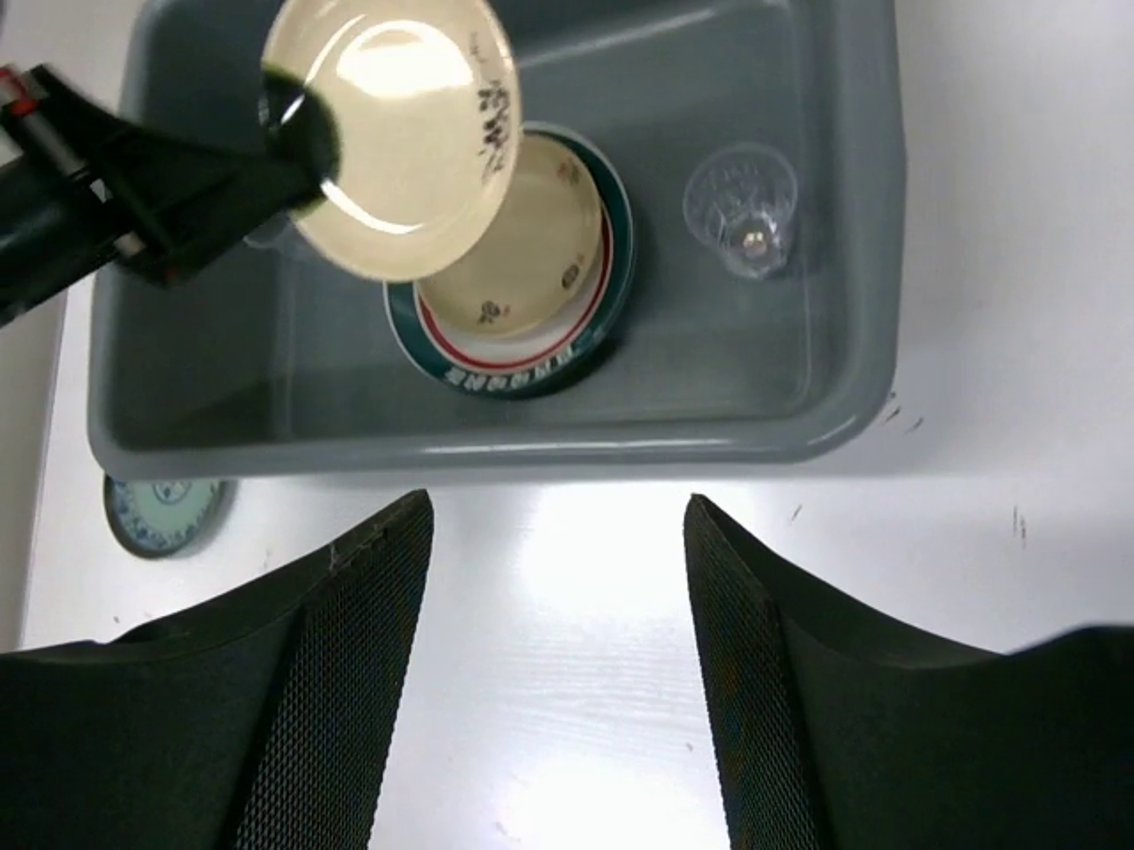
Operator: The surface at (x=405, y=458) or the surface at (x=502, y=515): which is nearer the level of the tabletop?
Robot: The surface at (x=502, y=515) is lower.
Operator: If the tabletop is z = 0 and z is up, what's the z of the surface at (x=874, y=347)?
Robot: It's 145mm up.
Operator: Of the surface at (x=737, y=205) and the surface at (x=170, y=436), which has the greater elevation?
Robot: It's the surface at (x=170, y=436).
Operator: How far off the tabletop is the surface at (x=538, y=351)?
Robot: Its height is 23mm.
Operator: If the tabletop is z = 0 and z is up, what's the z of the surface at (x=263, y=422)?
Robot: It's 20mm up.
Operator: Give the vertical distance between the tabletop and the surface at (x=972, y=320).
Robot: Its height is 0mm.
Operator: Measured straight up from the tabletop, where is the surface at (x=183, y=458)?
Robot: It's 143mm up.
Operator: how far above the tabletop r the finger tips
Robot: I'd estimate 311mm.
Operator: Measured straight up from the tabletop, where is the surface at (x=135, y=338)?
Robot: Its height is 129mm.
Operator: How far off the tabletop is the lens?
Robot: It's 448mm up.
